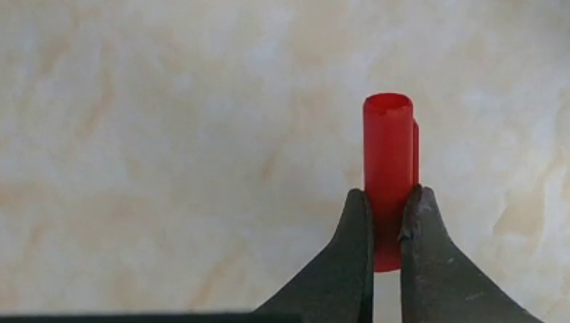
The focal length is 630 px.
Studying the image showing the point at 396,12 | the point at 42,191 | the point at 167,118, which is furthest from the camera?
the point at 42,191

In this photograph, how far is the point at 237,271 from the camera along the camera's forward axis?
1.465 ft

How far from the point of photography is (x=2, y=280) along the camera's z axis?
50.9cm

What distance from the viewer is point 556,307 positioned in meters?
0.378

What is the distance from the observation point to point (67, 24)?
0.479 metres

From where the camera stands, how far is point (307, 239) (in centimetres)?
42.9

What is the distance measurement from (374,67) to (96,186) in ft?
0.715

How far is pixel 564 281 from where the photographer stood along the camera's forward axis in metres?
0.375

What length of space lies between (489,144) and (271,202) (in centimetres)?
15.1

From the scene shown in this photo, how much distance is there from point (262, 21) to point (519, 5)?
171 millimetres

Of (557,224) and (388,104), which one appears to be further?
(557,224)

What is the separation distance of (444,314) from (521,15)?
1.120 feet

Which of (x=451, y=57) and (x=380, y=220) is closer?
(x=380, y=220)

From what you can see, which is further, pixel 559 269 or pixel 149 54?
pixel 149 54

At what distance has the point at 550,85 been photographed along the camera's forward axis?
370 mm

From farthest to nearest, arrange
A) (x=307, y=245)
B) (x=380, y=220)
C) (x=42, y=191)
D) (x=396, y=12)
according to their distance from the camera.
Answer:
(x=42, y=191)
(x=307, y=245)
(x=396, y=12)
(x=380, y=220)

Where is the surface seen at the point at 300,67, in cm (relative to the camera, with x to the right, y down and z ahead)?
(1.1, -6.3, 42.3)

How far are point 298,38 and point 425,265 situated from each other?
0.342 m

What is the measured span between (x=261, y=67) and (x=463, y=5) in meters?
0.142

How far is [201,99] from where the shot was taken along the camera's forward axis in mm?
448

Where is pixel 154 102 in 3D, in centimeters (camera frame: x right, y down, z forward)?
(-8.9, -4.2, 46.0)

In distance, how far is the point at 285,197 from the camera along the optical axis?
432 mm

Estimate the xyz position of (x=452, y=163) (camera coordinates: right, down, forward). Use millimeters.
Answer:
(108, 2, 393)
